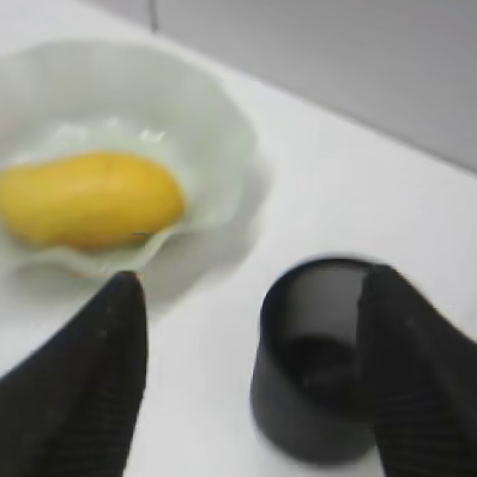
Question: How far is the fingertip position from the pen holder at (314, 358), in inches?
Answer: 8.2 in from the fingertips.

